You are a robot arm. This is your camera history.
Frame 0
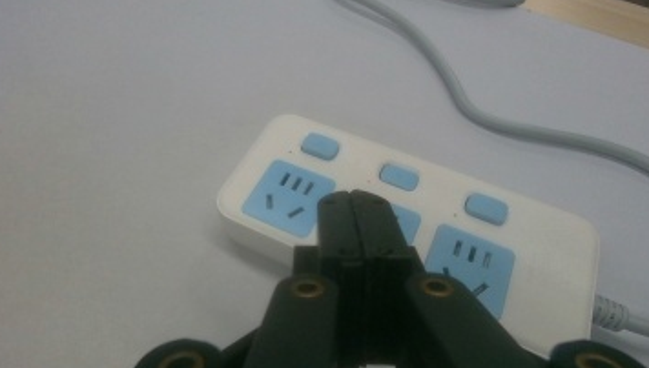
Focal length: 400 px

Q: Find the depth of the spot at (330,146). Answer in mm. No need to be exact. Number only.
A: 199
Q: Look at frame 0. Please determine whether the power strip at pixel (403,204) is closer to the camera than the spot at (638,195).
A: yes
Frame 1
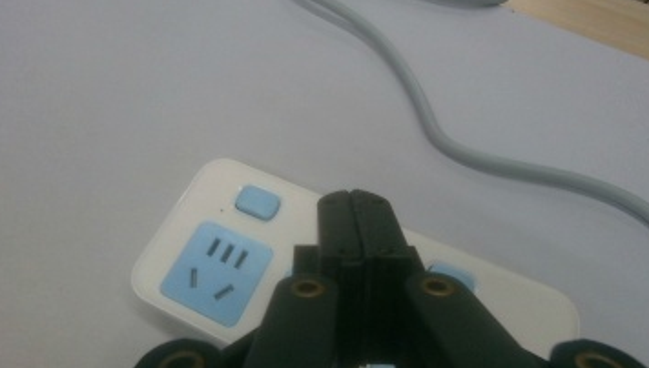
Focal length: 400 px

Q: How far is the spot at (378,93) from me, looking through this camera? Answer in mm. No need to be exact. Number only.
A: 239
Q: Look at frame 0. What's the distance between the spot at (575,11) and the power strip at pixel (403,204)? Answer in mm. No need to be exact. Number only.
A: 279
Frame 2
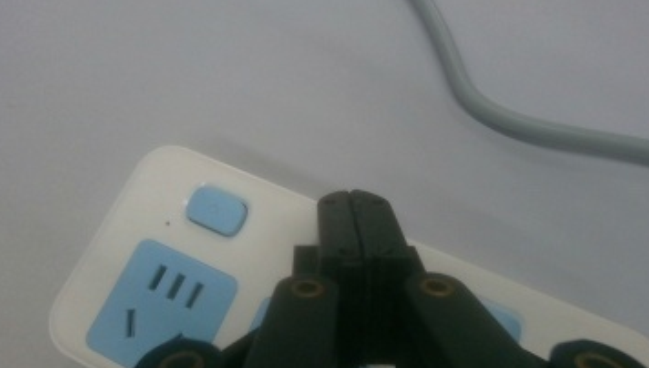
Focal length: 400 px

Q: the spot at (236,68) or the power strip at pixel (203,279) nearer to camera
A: power strip at pixel (203,279)
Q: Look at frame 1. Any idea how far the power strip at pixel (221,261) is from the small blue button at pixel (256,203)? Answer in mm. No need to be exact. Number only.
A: 28
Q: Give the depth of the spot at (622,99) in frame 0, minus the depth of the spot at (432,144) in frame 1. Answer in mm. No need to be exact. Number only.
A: 44
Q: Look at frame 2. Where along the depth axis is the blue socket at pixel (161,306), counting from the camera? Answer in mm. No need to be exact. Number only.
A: 111
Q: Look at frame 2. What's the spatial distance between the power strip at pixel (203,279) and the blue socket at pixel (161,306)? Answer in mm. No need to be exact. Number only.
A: 14
